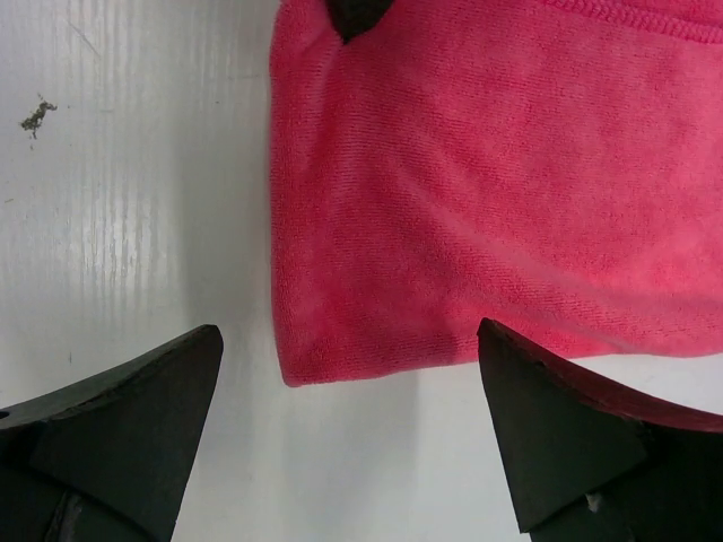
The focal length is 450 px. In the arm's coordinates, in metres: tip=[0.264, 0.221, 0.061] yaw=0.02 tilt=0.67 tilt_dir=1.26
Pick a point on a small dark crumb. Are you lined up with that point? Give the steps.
Small dark crumb: pixel (37, 114)
Going straight down, the gripper lands at: (336, 312)
Offset right in the picture ~ -0.093 m
Offset up in the picture ~ 0.072 m
Picture right, in the arm's axes = (cos(yaw), sin(yaw)) = (cos(0.02), sin(0.02)) = (1.000, 0.020)
Picture up, in the arm's axes = (-sin(yaw), cos(yaw)) = (-0.020, 1.000)
Move = offset right * picture right + offset up * picture up = -0.093 * (1.000, 0.020) + 0.072 * (-0.020, 1.000) = (-0.094, 0.070) m
New position = tip + move = (0.264, 0.221) + (-0.094, 0.070) = (0.170, 0.291) m
Distance to move = sqrt((-0.094)**2 + 0.070**2) = 0.117 m
Lined up (within 0.02 m)? 0.117 >= 0.02, so no
